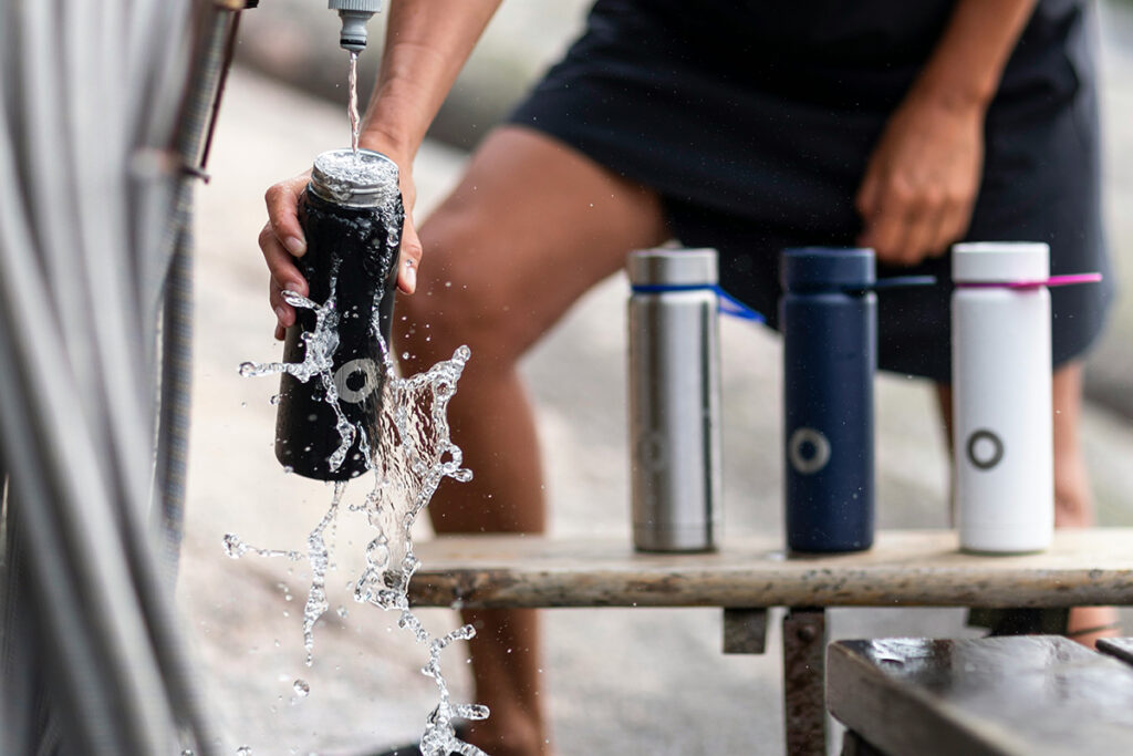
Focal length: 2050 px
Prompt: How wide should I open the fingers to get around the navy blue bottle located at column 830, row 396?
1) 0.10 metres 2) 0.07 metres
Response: 2

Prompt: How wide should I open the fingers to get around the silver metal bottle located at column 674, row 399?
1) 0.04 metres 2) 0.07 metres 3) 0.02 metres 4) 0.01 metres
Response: 2

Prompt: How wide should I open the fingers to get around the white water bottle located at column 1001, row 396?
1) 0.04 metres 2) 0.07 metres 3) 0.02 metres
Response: 2

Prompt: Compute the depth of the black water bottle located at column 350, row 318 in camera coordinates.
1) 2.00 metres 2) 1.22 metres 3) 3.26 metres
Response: 2

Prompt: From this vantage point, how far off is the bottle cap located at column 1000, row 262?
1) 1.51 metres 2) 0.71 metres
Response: 1

